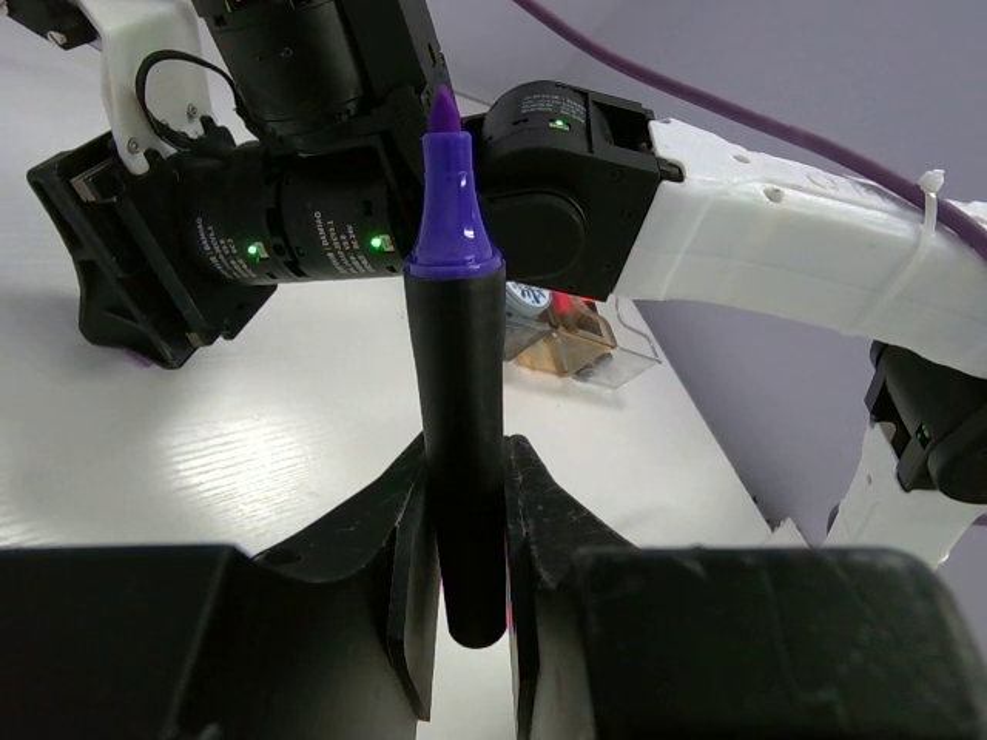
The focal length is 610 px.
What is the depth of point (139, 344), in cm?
30.6
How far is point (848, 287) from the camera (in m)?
0.24
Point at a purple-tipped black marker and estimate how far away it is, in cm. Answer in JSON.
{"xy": [454, 269], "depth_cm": 8.7}
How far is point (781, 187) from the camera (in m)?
0.22
